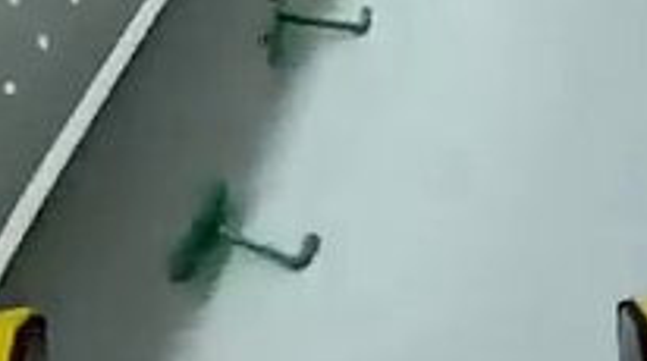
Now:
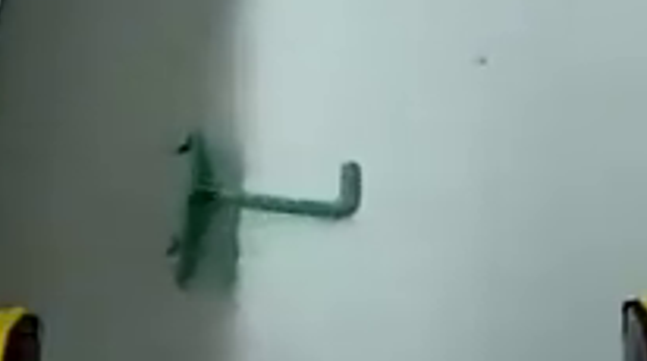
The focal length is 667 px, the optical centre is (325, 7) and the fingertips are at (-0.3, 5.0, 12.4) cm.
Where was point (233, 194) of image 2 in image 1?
[231, 233]
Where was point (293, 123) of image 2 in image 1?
[288, 199]
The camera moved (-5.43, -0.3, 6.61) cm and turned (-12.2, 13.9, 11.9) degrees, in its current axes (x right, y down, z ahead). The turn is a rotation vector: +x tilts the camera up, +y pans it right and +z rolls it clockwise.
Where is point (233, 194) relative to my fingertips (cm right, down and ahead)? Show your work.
Same point in image 1: (231, 233)
Lens distortion: small
Corrected for the turn = (231, 233) rotated by (12.2, -13.9, -11.9) degrees = (103, 123)
Shift in x = 103 - 233 = -130 px
Pixels from centre = 103 - 325 = -222 px
Depth = (focal length * move right - pixels from centre * move ahead) / shift = (667 * (-5.43) - (-222) * 6.61) / (-130) = (-3621.81 - (-1467.42)) / (-130) = -2154.39 / (-130) = 16.6 cm
Right of the camera: about -2.4 cm
Down from the camera: about 4.8 cm
From the fingertips = (right, down, depth) - fingertips = (-2.4, 4.8, 16.6) - (-0.3, 5.0, 12.4) = (-2.1, -0.2, 4.2) cm
If I closed now, would that point be between the fingertips? no
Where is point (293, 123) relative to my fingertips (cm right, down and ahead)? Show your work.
Same point in image 1: (288, 199)
Lens distortion: small
Corrected for the turn = (288, 199) rotated by (12.2, -13.9, -11.9) degrees = (152, 77)
Shift in x = 152 - 293 = -141 px
Pixels from centre = 152 - 325 = -173 px
Depth = (focal length * move right - pixels from centre * move ahead) / shift = (667 * (-5.43) - (-173) * 6.61) / (-141) = (-3621.81 - (-1143.53)) / (-141) = -2478.28 / (-141) = 17.6 cm
Right of the camera = (x - centre x) * depth / focal length = (293 - 325) * 17.6 / 667 = -0.8 cm
Down from the camera = (y - centre y) * depth / focal length = (123 - 7) * 17.6 / 667 = 3.1 cm
From the fingertips = (right, down, depth) - fingertips = (-0.8, 3.1, 17.6) - (-0.3, 5.0, 12.4) = (-0.5, -1.9, 5.2) cm
If I closed now, would that point be between the fingertips? no
